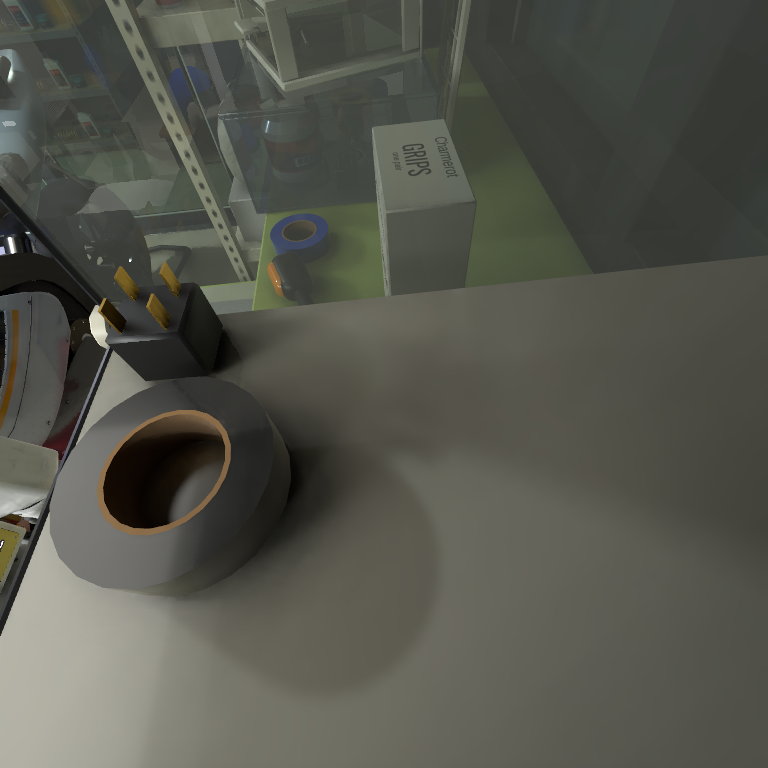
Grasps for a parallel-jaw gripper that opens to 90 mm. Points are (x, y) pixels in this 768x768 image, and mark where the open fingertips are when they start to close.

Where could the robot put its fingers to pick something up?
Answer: [[72, 618], [274, 386]]

